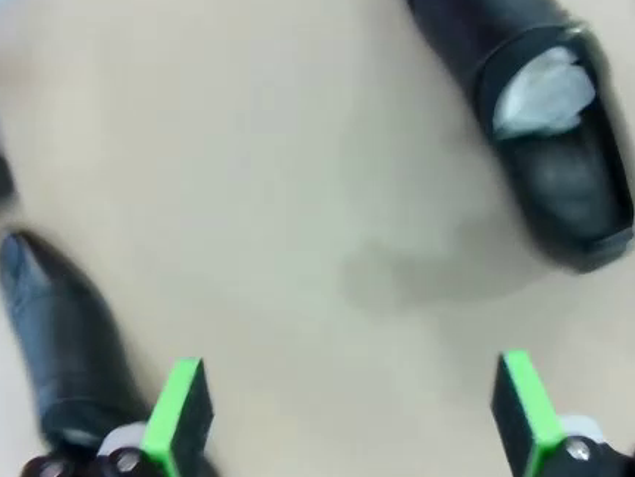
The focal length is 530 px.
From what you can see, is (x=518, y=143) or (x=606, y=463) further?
(x=518, y=143)

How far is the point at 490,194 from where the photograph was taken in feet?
1.10

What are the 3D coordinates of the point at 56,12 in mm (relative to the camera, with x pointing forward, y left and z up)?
(399, 231, 194)

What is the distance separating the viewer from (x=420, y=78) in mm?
340

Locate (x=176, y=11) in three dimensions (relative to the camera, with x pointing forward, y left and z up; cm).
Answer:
(37.4, 11.0, 17.3)

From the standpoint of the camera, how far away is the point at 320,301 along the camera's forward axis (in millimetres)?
364

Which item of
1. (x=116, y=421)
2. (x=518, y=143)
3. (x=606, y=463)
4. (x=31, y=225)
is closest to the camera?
(x=606, y=463)

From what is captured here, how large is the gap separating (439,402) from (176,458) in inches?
11.05

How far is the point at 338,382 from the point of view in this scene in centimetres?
36.5

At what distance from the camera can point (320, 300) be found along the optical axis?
0.36 metres

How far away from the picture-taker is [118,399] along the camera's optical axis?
33.9cm

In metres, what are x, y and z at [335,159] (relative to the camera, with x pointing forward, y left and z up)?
(0.356, -0.012, 0.053)

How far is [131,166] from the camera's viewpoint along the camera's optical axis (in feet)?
1.27

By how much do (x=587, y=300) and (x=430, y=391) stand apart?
12.4cm

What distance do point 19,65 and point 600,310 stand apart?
51.1 centimetres

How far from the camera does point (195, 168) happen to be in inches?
14.86

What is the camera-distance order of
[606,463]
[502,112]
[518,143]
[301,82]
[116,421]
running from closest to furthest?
[606,463] < [502,112] < [518,143] < [116,421] < [301,82]

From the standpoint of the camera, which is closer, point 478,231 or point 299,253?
point 478,231

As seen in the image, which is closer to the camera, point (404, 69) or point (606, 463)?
point (606, 463)

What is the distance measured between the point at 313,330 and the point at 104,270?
172 millimetres

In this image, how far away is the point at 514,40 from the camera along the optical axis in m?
0.24

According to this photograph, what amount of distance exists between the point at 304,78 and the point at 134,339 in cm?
23.6

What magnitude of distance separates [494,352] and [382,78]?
201mm
